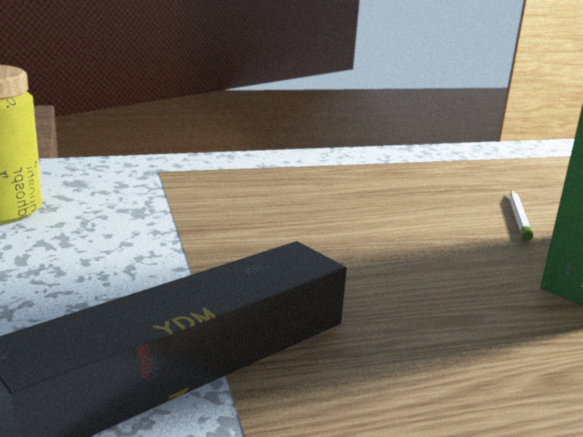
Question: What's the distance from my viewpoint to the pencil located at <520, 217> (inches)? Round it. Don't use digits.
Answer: Twenty-two inches.

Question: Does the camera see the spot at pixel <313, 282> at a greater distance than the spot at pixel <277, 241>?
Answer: Nope.

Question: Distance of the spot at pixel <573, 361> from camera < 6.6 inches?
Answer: Nope.

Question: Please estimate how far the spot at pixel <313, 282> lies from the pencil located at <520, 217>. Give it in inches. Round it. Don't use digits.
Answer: Ten inches.

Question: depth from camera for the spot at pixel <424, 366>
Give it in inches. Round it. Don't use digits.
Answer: Fifteen inches.

